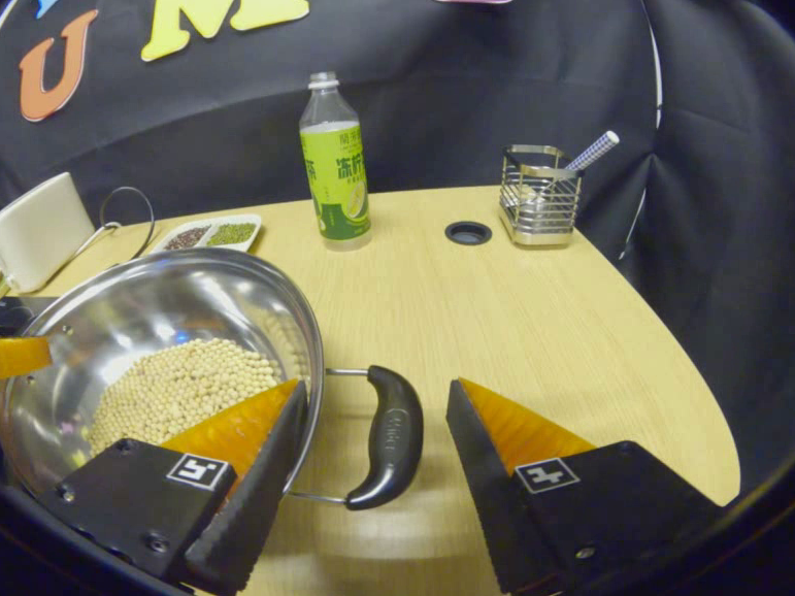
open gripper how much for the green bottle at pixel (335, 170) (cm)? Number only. 6.0
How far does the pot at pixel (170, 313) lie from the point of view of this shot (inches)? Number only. 9.4
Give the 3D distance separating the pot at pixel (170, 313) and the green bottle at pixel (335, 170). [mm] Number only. 216
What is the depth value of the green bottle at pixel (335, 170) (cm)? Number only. 31.6
